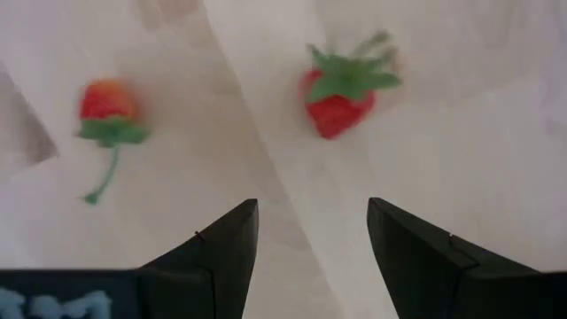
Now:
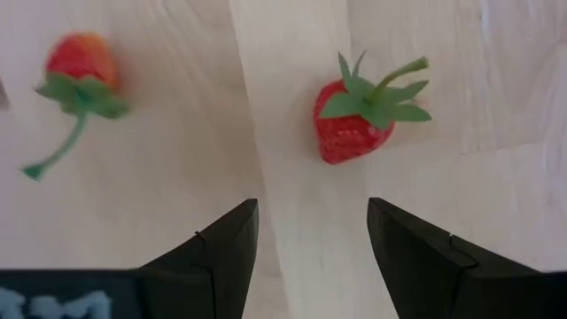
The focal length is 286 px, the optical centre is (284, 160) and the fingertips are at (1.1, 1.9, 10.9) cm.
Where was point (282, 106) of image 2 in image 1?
[276, 97]
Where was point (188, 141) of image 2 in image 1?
[204, 147]
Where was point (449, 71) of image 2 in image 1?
[418, 32]
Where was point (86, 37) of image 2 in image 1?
[105, 83]
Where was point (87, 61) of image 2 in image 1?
[109, 103]
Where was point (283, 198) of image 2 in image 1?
[296, 178]
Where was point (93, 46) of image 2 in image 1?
[111, 89]
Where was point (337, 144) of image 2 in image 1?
[329, 122]
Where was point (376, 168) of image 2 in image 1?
[371, 136]
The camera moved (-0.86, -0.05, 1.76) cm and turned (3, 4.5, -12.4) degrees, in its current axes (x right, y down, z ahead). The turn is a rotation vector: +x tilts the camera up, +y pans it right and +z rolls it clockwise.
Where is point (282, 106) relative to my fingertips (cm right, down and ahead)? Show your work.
Match in image 1: (276, 97)
Lens distortion: small
Without the rotation = (276, 97) rotated by (-3, -4.5, 12.4) degrees = (266, 110)
Shift in x = 266 - 282 = -16 px
Pixels from centre = 266 - 284 = -18 px
Depth = (focal length * move right - pixels from centre * move ahead) / shift = (286 * (-0.86) - (-18) * 1.76) / (-16) = (-245.96 - (-31.68)) / (-16) = -214.28 / (-16) = 13.4 cm
Right of the camera = (x - centre x) * depth / focal length = (282 - 284) * 13.4 / 286 = -0.1 cm
Down from the camera = (y - centre y) * depth / focal length = (106 - 160) * 13.4 / 286 = -2.5 cm
From the fingertips = (right, down, depth) - fingertips = (-0.1, -2.5, 13.4) - (1.1, 1.9, 10.9) = (-1.2, -4.4, 2.5) cm
Would the fingertips close on that exact spot? no
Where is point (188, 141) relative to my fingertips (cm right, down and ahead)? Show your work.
Match in image 1: (204, 147)
Lens distortion: small
Without the rotation = (204, 147) rotated by (-3, -4.5, 12.4) degrees = (183, 142)
Shift in x = 183 - 188 = -5 px, too small to triangulate
Estimated depth ≈ 12.5 cm
Right of the camera = (x - centre x) * depth / focal length = (188 - 284) * 12.5 / 286 = -4.2 cm
Down from the camera = (y - centre y) * depth / focal length = (141 - 160) * 12.5 / 286 = -0.8 cm
From the fingertips = (right, down, depth) - fingertips = (-4.2, -0.8, 12.5) - (1.1, 1.9, 10.9) = (-5.3, -2.7, 1.6) cm
Would the fingertips close on that exact spot? no
